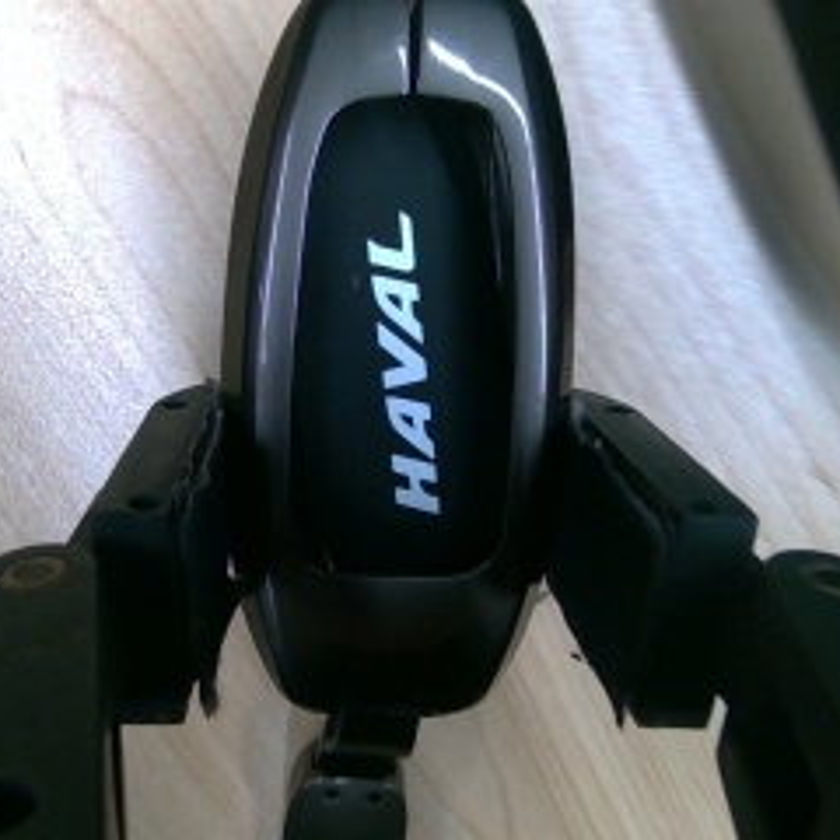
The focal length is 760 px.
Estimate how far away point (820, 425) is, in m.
0.125
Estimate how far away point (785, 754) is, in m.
0.060
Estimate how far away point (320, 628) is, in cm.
8.3
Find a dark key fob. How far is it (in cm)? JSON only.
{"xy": [400, 264], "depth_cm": 7.7}
